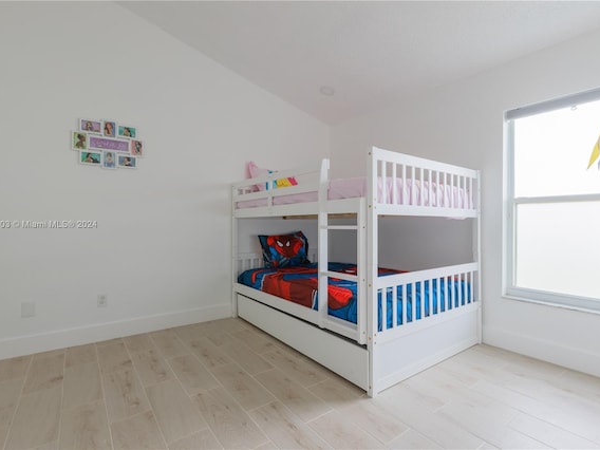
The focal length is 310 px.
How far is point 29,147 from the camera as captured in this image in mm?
2267

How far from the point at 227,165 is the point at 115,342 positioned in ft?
6.07

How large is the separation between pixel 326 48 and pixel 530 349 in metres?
2.76

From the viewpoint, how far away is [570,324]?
2.04m

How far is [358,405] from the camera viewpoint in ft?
5.28

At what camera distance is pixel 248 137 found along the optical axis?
3303 millimetres

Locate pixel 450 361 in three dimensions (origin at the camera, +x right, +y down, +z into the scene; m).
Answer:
(1.03, 0.94, 2.11)

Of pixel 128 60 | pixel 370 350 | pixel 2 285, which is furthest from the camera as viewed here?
pixel 128 60

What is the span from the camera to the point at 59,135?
7.77ft

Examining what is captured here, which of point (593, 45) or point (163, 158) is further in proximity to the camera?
point (163, 158)

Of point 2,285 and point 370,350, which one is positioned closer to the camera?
point 370,350

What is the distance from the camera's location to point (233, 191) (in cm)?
314

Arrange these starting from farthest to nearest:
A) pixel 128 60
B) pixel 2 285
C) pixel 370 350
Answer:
pixel 128 60 → pixel 2 285 → pixel 370 350

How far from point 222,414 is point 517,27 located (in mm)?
2896

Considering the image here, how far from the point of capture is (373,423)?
1.46 meters

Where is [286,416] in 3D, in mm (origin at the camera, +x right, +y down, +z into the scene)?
(-65, 940, 1513)

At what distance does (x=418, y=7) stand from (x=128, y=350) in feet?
10.3

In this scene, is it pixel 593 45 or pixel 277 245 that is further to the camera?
pixel 277 245

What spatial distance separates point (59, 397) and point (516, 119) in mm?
3502

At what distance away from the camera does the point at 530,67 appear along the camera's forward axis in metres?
2.21

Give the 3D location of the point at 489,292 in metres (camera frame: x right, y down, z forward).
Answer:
(1.51, 0.53, 2.45)

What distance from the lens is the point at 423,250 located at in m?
2.88

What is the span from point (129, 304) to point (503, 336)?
303 cm
